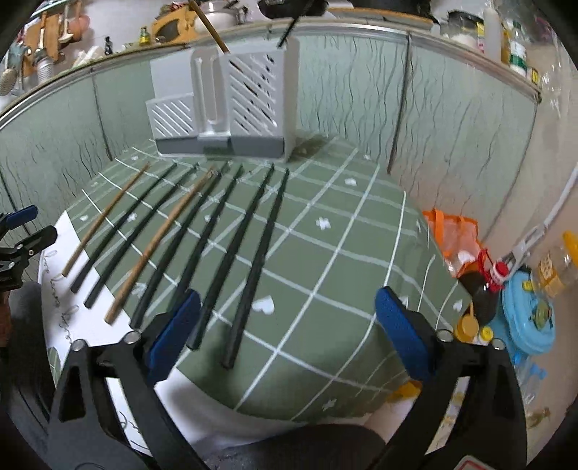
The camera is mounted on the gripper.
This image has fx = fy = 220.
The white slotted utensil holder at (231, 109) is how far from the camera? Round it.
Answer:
10 inches
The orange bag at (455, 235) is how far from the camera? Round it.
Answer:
20 inches
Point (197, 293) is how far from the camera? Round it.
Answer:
4 inches
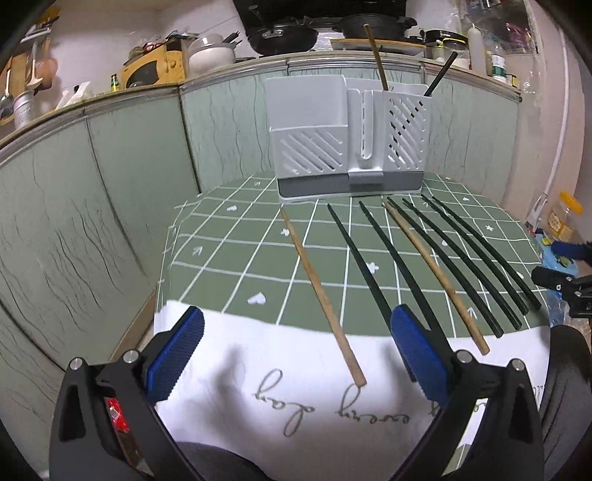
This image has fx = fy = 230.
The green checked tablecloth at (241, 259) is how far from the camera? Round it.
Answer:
9 inches
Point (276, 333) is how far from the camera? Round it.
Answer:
6 inches
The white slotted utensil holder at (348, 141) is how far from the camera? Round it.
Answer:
11 inches
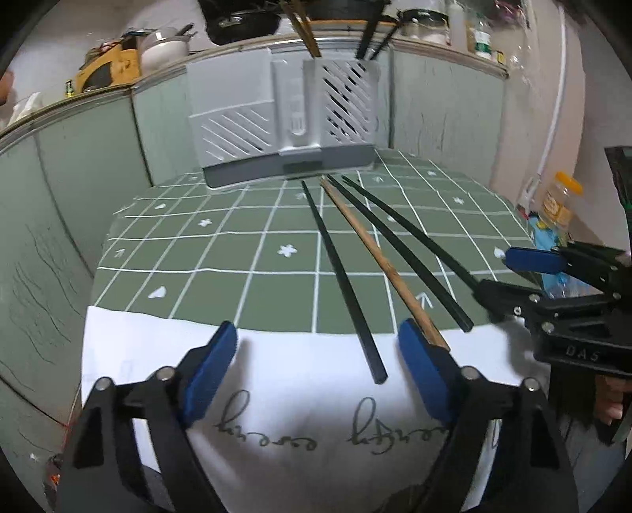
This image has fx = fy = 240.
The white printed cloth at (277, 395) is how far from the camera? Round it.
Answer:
4 inches
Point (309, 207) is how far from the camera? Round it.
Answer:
10 inches
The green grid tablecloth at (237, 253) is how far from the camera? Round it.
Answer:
7 inches
